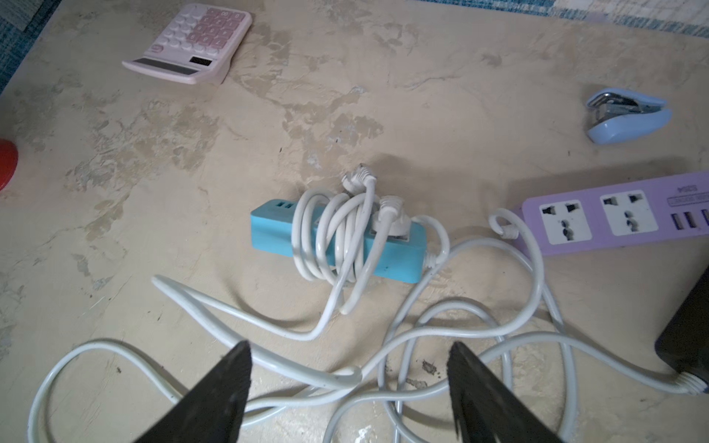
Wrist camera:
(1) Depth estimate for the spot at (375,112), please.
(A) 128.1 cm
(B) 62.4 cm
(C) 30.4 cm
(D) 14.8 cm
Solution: C
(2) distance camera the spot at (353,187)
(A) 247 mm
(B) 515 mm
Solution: A
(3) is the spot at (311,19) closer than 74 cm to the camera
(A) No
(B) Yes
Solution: B
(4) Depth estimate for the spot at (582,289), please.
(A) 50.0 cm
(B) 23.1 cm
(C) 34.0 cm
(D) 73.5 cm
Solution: B
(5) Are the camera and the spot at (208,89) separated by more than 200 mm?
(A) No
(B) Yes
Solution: B
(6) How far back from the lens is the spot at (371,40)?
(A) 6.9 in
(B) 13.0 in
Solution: B
